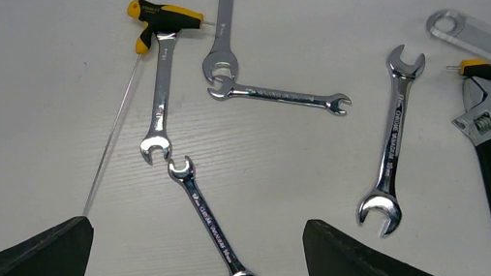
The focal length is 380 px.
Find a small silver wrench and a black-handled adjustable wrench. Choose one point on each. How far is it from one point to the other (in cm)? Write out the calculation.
Small silver wrench: at (157, 140), depth ≈ 36.2 cm
Black-handled adjustable wrench: at (486, 100), depth ≈ 34.4 cm
Difference in the image plane ≈ 30.7 cm
Depth difference = 36.2 − 34.4 = 1.8 cm
Total distance = √(difference in the image plane² + depth difference²) = √(30.7² + 1.8²) = 30.8 cm
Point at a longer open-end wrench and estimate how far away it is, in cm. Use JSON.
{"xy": [221, 56], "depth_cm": 37.2}
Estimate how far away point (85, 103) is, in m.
0.375
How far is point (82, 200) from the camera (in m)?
0.358
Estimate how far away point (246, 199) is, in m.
0.348
